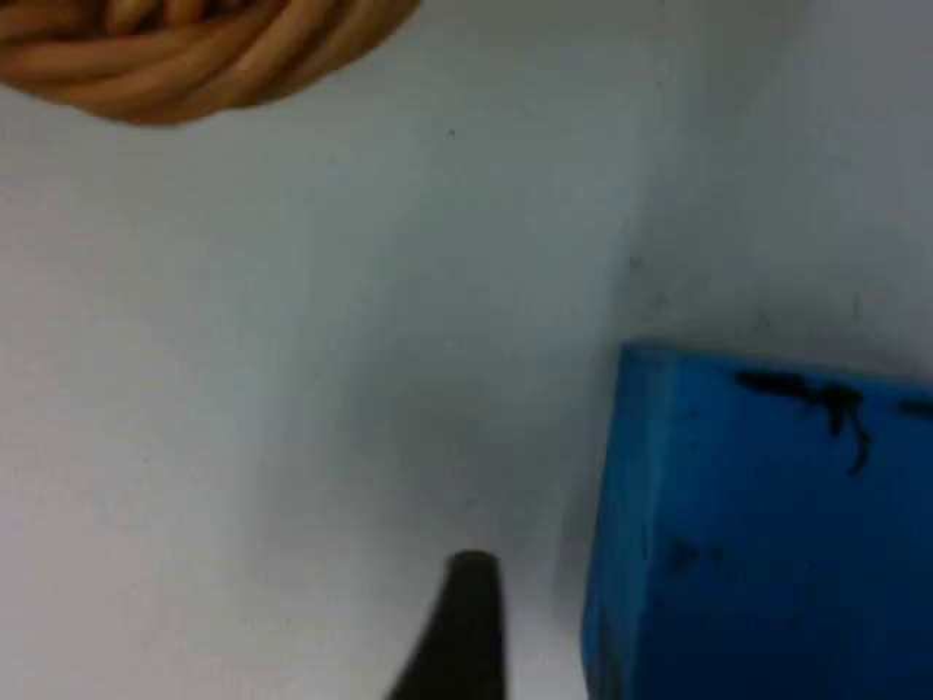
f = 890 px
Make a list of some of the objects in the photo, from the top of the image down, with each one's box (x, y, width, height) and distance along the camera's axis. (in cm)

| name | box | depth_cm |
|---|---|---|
| brown wicker basket | [0, 0, 418, 125] | 7.7 |
| blue box | [583, 346, 350, 354] | 8.8 |

